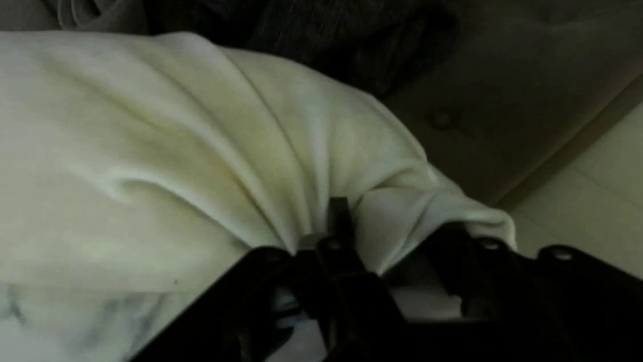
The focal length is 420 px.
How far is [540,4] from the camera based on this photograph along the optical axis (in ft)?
1.442

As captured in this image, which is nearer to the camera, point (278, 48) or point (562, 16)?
point (278, 48)

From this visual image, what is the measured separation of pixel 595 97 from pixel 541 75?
0.053 metres

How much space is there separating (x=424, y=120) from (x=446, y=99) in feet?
0.105

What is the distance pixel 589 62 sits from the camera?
416 millimetres

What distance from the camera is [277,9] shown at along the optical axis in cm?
36.0

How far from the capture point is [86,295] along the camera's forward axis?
14.8cm

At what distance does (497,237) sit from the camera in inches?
5.61

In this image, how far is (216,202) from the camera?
0.492ft

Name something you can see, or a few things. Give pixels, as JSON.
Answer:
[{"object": "pillow", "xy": [133, 149]}]

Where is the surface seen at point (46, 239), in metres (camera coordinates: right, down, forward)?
(-0.100, 0.021, 0.150)

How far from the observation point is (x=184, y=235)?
0.494 feet

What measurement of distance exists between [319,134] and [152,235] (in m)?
0.073

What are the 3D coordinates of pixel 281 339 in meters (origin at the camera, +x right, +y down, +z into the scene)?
(-0.012, 0.046, 0.121)

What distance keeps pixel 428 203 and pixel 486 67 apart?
1.172ft

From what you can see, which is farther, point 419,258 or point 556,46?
point 556,46

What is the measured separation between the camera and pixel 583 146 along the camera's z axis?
0.440 metres

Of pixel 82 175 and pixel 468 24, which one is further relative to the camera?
pixel 468 24
